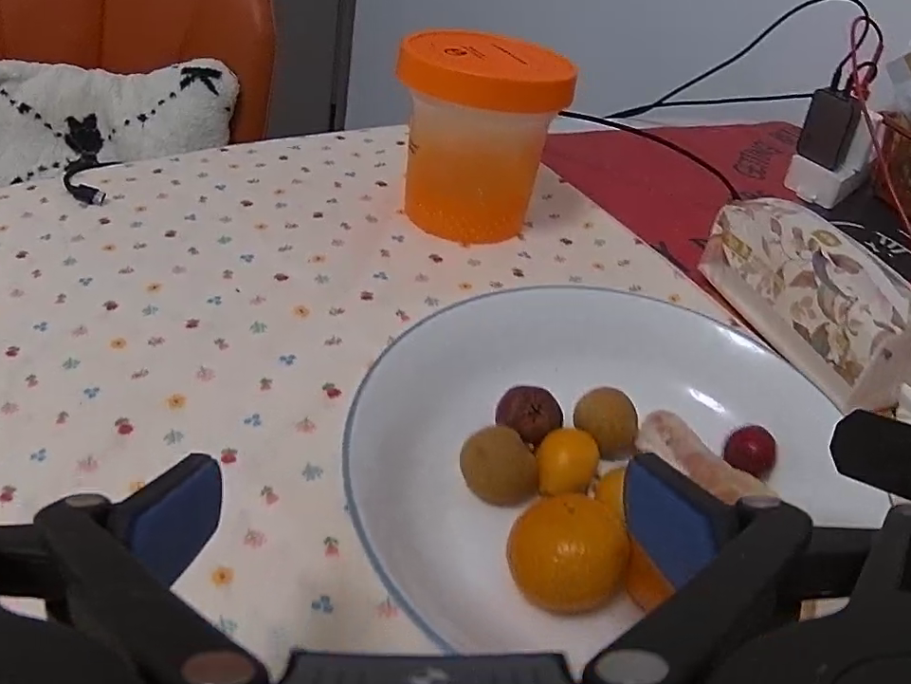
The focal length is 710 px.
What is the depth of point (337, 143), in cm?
50.3
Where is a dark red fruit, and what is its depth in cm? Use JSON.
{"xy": [529, 410], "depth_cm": 25.6}
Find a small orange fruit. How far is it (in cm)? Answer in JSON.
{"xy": [567, 460], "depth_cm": 23.7}
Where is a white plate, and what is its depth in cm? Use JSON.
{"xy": [434, 384], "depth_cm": 26.4}
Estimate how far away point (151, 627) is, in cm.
6.5
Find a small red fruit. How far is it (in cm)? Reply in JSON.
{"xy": [750, 448], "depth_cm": 25.1}
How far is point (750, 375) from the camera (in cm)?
28.1
